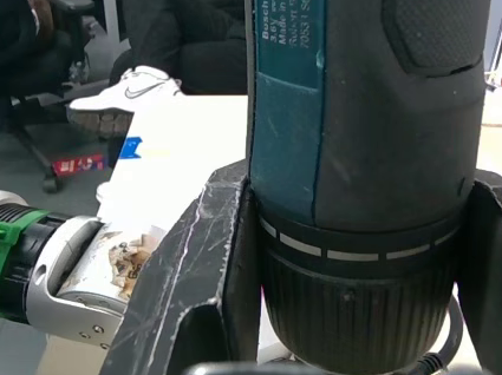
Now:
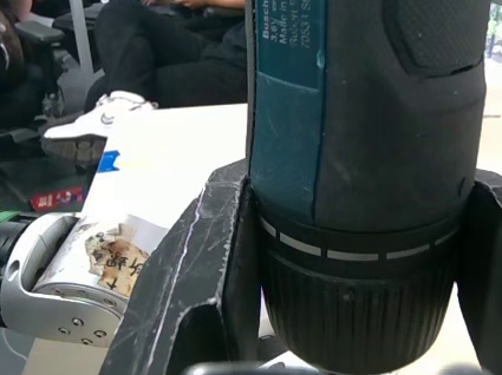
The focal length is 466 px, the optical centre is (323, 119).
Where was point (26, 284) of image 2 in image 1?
[51, 289]
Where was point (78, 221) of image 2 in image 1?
[103, 226]
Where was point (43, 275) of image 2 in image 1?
[67, 280]
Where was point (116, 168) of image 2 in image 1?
[137, 155]
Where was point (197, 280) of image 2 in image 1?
on the gripper
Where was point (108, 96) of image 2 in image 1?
[132, 70]
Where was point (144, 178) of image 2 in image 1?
[164, 168]
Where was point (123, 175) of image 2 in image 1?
[144, 163]
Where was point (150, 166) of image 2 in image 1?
[171, 156]
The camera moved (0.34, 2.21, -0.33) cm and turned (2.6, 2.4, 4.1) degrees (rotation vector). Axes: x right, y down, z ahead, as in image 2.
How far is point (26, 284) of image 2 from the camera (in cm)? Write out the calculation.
In image 1: (51, 289)
Lens distortion: too large to triangulate
Estimated depth ≈ 21.3 cm
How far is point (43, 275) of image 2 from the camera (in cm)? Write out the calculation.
In image 1: (67, 280)
Lens distortion: too large to triangulate
Estimated depth ≈ 21.8 cm
